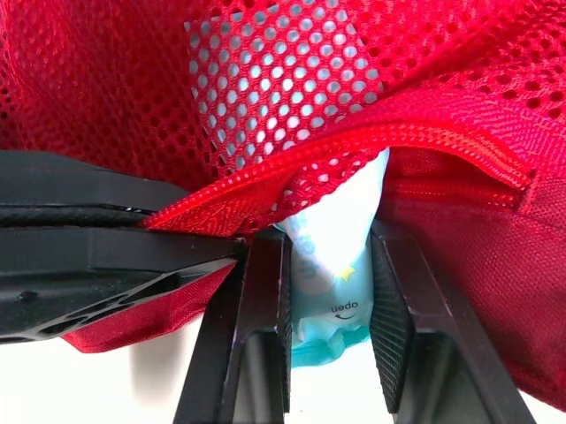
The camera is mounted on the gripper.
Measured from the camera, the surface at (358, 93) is 72 mm away.
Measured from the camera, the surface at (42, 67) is 109 mm away.
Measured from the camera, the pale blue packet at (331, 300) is 75 mm away.
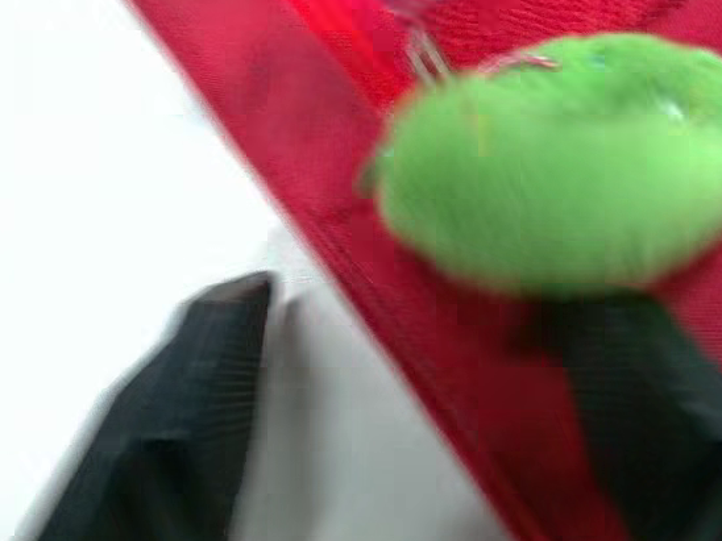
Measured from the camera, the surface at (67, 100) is 128 mm away.
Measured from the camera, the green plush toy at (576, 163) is 73 mm away.
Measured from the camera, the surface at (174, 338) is 72 mm away.
